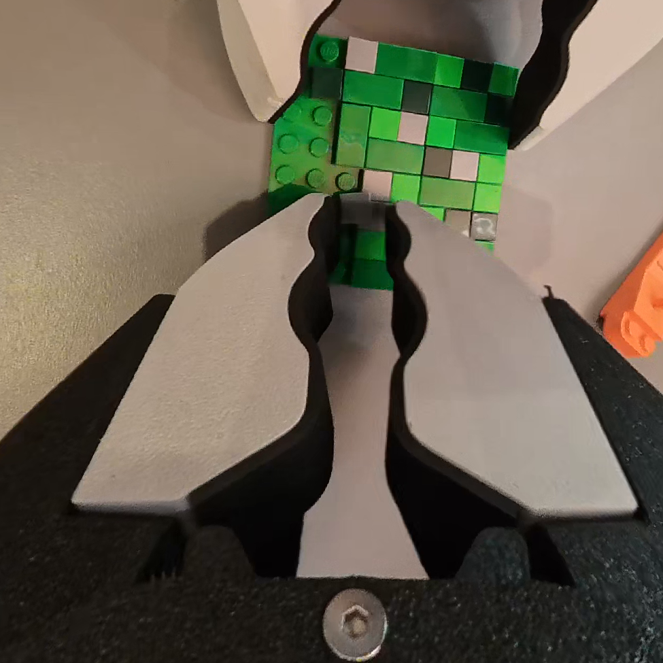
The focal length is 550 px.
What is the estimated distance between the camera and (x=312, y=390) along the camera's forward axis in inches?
3.12

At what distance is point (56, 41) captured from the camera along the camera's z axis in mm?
122

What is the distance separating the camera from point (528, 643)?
53mm

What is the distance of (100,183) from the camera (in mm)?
134

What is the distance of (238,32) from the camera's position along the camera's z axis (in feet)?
0.34

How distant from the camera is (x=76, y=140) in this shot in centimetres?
13.0

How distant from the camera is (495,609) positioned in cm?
5.5

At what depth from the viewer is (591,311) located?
17.4 cm
